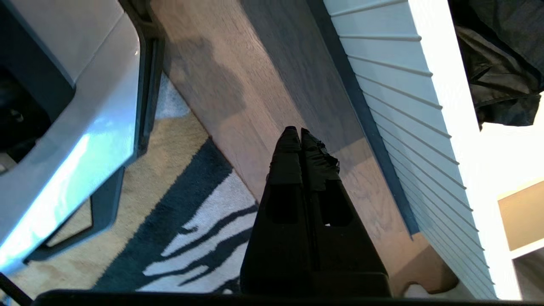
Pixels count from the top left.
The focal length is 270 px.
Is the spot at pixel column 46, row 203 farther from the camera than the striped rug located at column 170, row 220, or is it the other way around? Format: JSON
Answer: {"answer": "striped rug located at column 170, row 220"}
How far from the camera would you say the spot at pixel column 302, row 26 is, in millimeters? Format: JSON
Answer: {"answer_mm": 507}
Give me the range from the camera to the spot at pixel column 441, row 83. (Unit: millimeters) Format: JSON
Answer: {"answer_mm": 153}
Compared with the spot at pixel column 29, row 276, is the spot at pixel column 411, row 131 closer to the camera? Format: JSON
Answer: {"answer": true}
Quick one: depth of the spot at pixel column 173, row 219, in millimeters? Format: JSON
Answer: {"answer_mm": 647}
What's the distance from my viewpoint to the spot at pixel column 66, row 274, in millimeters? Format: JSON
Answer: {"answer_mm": 689}
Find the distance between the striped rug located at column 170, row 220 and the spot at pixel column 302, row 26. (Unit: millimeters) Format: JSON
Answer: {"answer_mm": 514}
